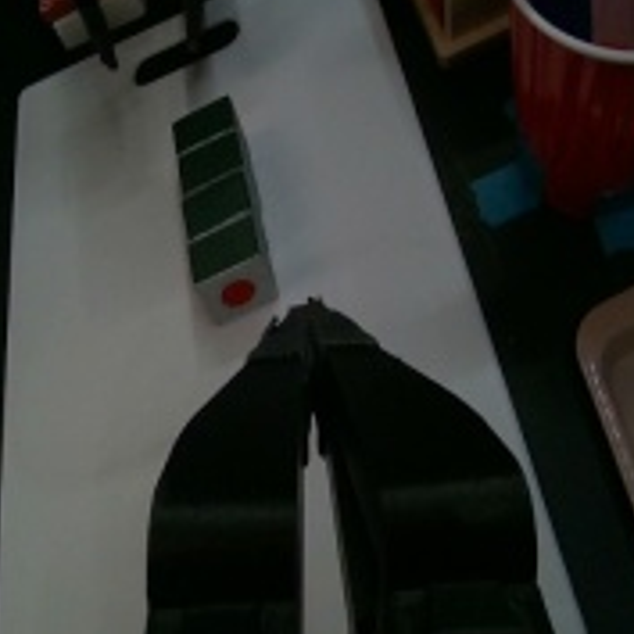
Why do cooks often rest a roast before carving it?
Resting helps the meat hold on to its juices when it is cut.
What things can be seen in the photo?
There is a dark gripper, a green and white block on a white board, a red cup, pieces of blue tape, part of a pale tray and some partly visible items at the top.
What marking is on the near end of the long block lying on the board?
There is a round red dot on its pale end face.
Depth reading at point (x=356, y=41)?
36 centimetres from the camera.
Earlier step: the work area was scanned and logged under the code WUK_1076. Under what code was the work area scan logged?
WUK_1076
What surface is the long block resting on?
It is resting on a flat white board with a rounded corner.
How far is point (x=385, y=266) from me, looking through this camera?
Somewhere near 29 centimetres.
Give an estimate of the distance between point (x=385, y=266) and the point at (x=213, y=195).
Best guess: 9 centimetres.
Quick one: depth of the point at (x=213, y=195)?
It's roughly 28 centimetres from the lens.
